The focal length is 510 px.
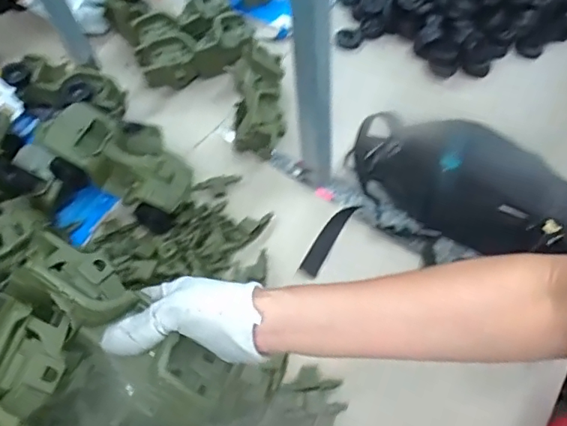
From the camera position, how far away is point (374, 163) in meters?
0.669

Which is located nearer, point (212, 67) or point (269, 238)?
point (269, 238)

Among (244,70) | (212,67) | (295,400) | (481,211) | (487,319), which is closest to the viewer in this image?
(487,319)

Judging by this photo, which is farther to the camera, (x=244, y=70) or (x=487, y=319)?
(x=244, y=70)

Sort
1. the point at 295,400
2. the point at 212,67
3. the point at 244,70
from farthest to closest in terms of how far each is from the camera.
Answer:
the point at 212,67
the point at 244,70
the point at 295,400

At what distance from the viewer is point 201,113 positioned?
826 millimetres

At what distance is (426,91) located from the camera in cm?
78.4

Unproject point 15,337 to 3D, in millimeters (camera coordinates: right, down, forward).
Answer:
(-177, 82, 338)

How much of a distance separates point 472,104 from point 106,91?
0.537 metres

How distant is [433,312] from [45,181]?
19.72 inches

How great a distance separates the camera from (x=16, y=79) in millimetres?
748

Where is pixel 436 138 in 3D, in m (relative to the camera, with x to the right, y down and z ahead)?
(0.189, -0.092, 0.632)

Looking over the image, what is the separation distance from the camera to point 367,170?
0.670 meters

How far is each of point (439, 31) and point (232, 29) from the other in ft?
1.050

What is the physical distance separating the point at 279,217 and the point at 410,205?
0.560 ft

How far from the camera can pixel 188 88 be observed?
32.68 inches

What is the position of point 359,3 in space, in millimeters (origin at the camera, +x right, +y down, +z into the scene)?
(130, -359, 875)

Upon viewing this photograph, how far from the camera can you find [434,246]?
25.46 inches

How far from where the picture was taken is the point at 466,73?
2.563ft

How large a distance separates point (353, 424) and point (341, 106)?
482mm

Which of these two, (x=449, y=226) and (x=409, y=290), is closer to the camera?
(x=409, y=290)

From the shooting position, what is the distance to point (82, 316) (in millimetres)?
363

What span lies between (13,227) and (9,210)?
1.9cm
